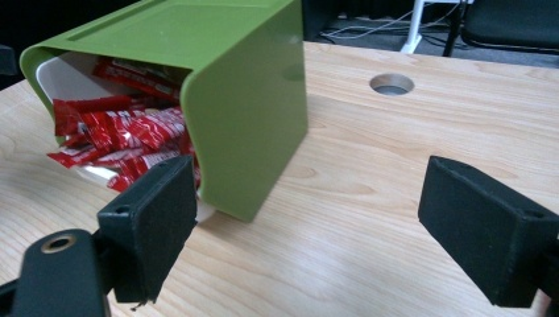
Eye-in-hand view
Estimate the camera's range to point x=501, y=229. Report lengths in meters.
Estimated at 0.065 m.
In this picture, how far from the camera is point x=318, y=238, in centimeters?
About 20.6 cm.
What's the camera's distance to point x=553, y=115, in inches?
Looks like 10.5 in.
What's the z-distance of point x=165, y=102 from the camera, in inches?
Somewhere near 8.0 in.
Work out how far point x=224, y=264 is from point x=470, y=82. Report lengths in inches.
12.7 in or so.
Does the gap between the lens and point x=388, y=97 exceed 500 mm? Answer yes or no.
No
